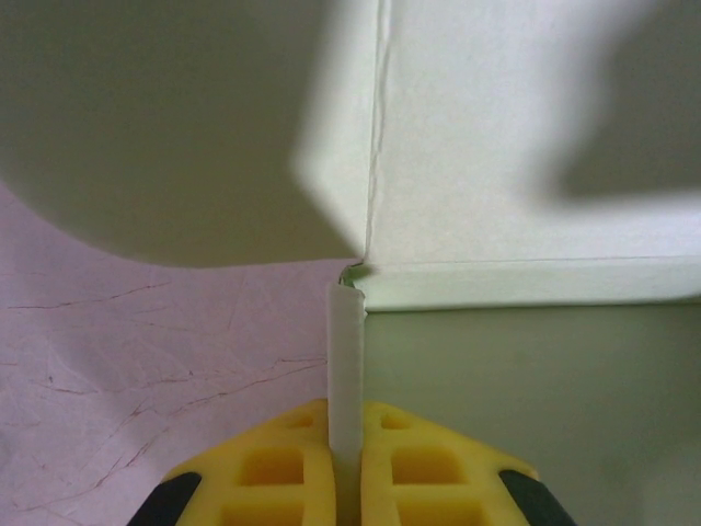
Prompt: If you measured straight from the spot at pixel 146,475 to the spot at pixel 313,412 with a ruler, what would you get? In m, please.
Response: 0.055 m

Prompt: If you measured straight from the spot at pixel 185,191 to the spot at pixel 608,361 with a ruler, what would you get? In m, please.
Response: 0.124 m

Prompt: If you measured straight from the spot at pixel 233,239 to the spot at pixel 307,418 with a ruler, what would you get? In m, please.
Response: 0.058 m

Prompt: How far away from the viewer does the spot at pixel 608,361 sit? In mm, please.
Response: 113 mm

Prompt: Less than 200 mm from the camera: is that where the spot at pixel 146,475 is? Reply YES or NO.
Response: YES

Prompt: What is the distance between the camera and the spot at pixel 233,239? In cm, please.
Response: 12.0 cm

